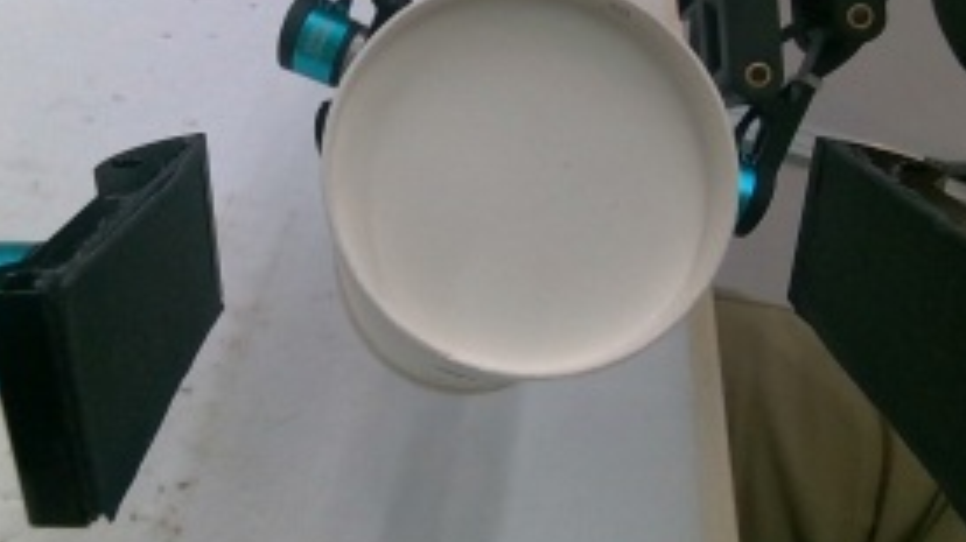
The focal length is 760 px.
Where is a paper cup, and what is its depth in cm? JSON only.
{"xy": [533, 152], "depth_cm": 11.7}
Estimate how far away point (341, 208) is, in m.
0.11
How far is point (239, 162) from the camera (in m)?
0.28
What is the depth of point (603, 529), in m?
0.21
